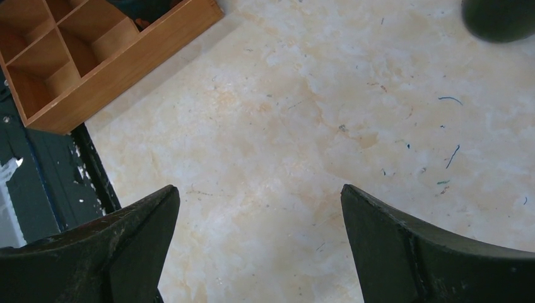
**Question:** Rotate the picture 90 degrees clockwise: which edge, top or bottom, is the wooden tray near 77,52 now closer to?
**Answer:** top

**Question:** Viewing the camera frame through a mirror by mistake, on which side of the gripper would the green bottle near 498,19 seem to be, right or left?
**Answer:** left

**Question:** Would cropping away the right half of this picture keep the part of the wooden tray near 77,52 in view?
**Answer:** yes

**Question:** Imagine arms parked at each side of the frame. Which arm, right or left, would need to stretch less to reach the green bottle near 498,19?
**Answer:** right

